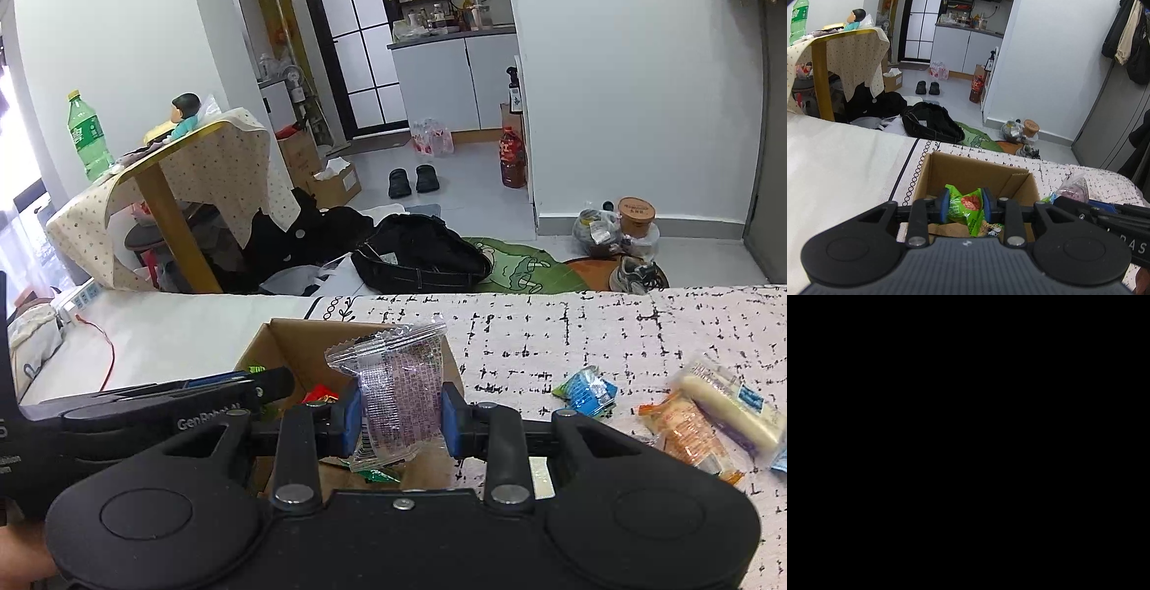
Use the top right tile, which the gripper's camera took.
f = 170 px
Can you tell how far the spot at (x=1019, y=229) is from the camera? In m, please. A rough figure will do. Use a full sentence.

The spot at (x=1019, y=229) sits 0.07 meters from the camera.

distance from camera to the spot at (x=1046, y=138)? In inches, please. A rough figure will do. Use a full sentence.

Along the camera's viewing axis, the spot at (x=1046, y=138) is 57 inches out.

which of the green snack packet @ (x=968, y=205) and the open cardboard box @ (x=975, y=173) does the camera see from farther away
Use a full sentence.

As for the green snack packet @ (x=968, y=205) and the open cardboard box @ (x=975, y=173), the farther away is the open cardboard box.

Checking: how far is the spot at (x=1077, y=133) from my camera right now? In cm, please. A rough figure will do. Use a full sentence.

Relative to the camera, the spot at (x=1077, y=133) sits at a depth of 138 centimeters.

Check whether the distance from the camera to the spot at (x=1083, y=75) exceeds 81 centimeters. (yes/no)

yes

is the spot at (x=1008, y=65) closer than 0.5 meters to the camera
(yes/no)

no

